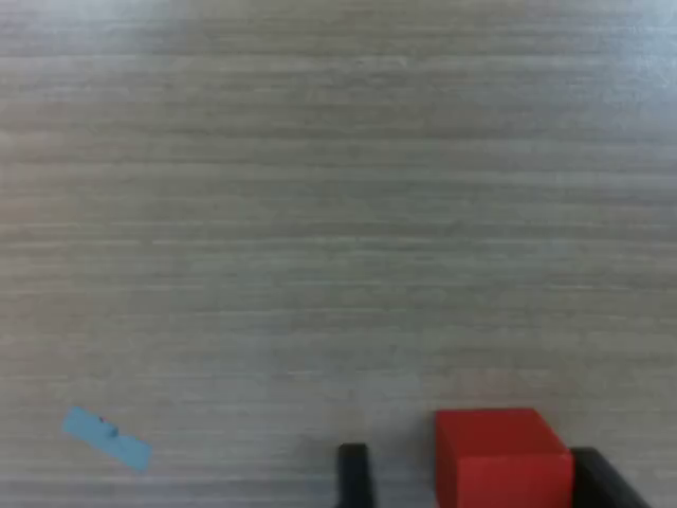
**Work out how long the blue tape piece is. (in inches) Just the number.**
0.9

